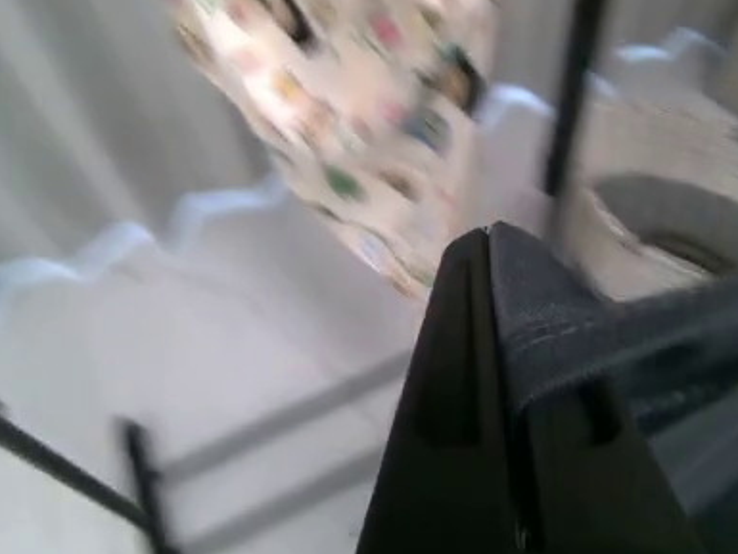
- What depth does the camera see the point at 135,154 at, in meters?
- roughly 1.26m
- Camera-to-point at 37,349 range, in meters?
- roughly 1.28m
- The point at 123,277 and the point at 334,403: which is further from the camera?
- the point at 123,277
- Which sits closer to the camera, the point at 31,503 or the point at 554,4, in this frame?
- the point at 31,503
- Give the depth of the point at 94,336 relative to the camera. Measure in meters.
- roughly 1.29m
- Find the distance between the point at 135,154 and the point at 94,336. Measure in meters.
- roughly 0.37m
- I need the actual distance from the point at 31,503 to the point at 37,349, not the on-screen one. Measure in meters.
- roughly 0.31m
